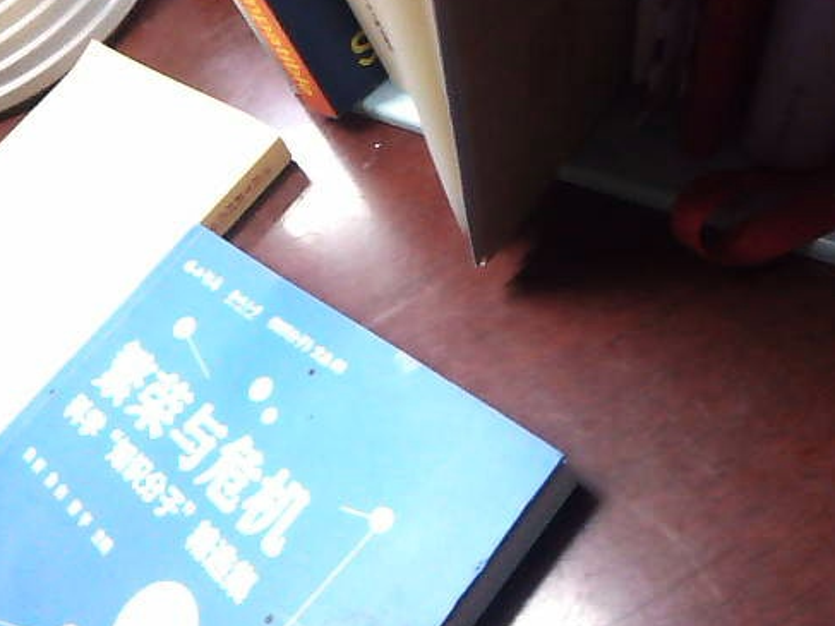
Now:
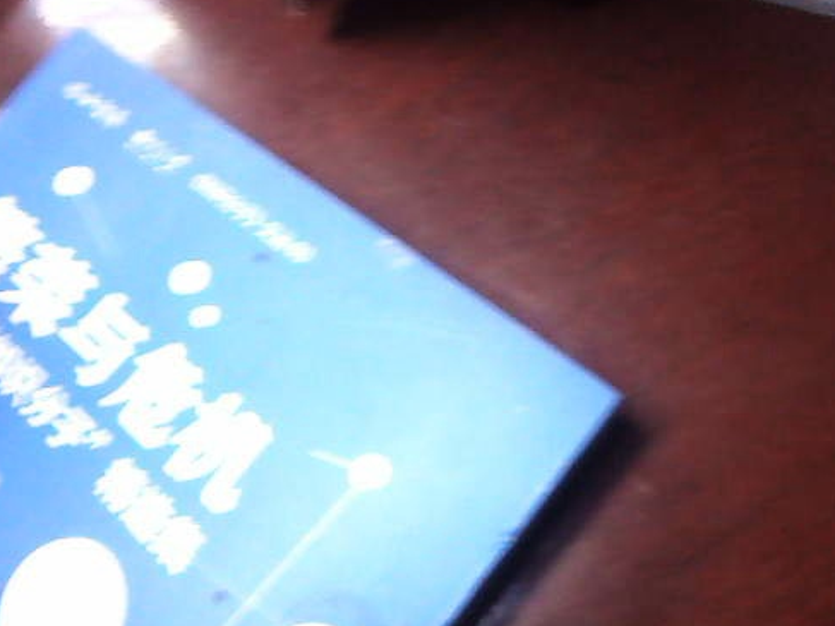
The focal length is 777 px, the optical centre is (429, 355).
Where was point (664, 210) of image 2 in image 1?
[807, 471]
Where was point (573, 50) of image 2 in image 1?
[730, 316]
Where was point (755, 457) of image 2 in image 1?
out of view
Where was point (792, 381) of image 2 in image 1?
out of view
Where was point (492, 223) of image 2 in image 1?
[644, 460]
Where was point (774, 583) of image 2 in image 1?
out of view
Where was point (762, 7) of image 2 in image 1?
out of view
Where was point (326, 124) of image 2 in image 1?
[505, 353]
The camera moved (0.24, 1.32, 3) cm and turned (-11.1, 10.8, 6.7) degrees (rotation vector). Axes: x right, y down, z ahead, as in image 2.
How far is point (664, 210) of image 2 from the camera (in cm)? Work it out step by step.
Match in image 1: (807, 471)
Lens distortion: small
With the camera's turn undone = (807, 471) rotated by (11.1, -10.8, -6.7) degrees = (639, 283)
Shift in y = 283 - 210 = 73 px
Pixels from centre = 283 - 355 = -72 px
Depth = (focal length · move down - pixels from centre · move ahead) / shift = (777 · 1.32 - (-72) · 3) / 73 = (1025.64 - (-216)) / 73 = 1241.64 / 73 = 17.0 cm
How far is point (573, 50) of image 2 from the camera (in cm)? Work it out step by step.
Match in image 1: (730, 316)
Lens distortion: small
With the camera's turn undone = (730, 316) rotated by (11.1, -10.8, -6.7) degrees = (563, 142)
Shift in y = 142 - 50 = 92 px
Pixels from centre = 142 - 355 = -213 px
Depth = (focal length · move down - pixels from centre · move ahead) / shift = (777 · 1.32 - (-213) · 3) / 92 = (1025.64 - (-639)) / 92 = 1664.64 / 92 = 18.1 cm
